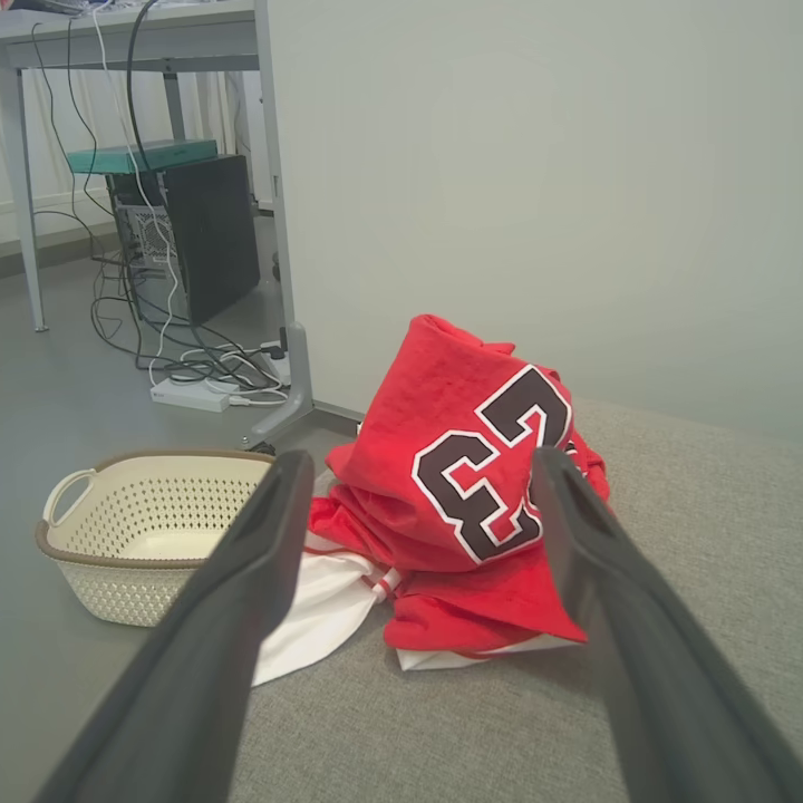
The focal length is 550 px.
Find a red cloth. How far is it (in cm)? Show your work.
Position in the image: (428, 509)
Edge pixels: (434, 649), (486, 344)
Size in the image = sqrt((486 - 434)^2 + (649 - 344)^2) = 309 px
True size: about 15.2 cm
Distance = focal length * true size / size in the image = 550 * 15.2 / 309 = 27.1 cm
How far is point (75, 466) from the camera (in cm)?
106.4
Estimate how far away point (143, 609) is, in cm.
69.4
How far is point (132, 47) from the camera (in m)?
0.982
